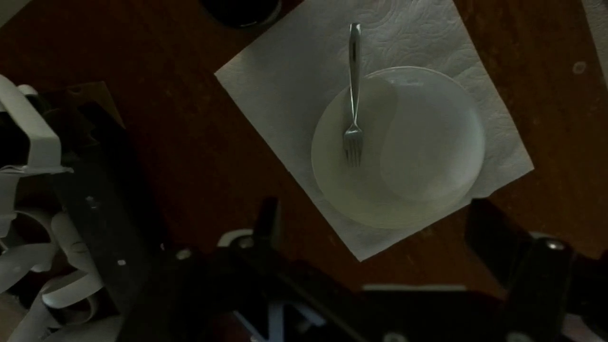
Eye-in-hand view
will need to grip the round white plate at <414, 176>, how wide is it Somewhere near 21.5 cm.
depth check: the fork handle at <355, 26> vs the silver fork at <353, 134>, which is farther The silver fork is the more distant one.
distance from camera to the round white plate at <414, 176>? Roughly 47.6 cm from the viewpoint.
